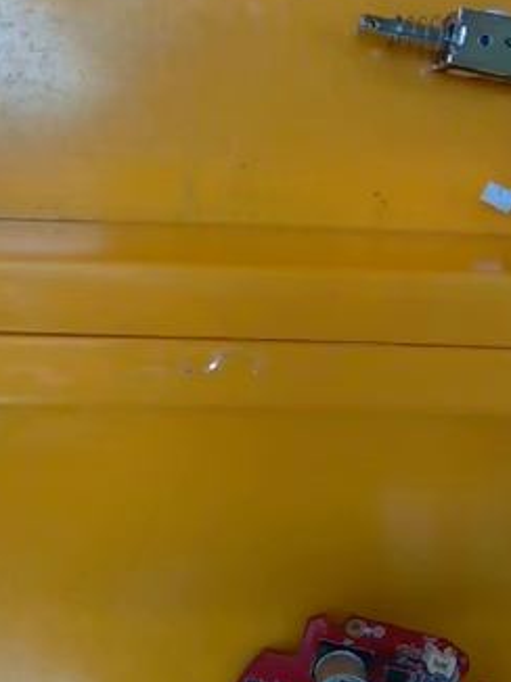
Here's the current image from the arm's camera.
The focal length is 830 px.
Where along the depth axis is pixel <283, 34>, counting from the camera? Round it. 23 centimeters
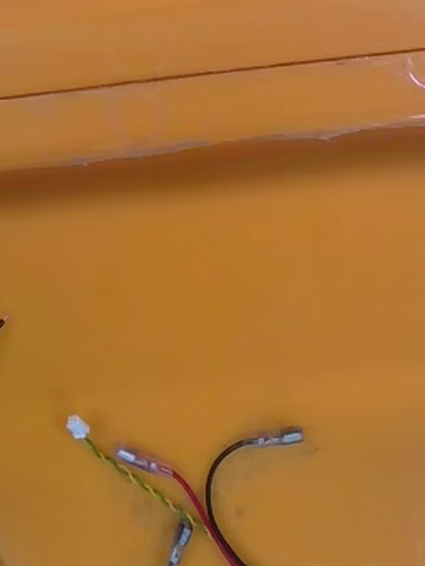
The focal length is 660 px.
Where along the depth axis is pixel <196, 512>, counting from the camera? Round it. 25 centimeters
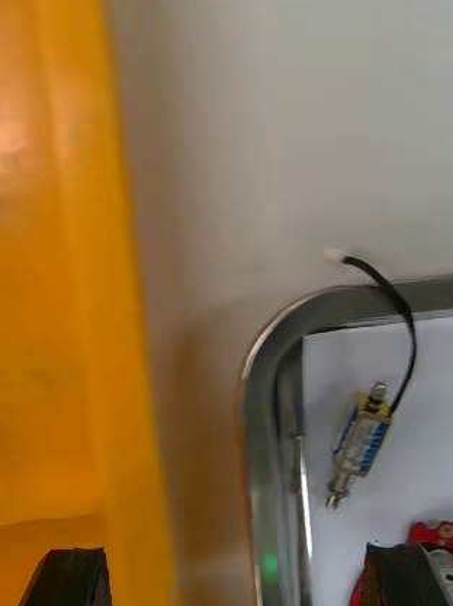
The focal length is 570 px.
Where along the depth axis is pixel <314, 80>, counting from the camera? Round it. 21 centimeters
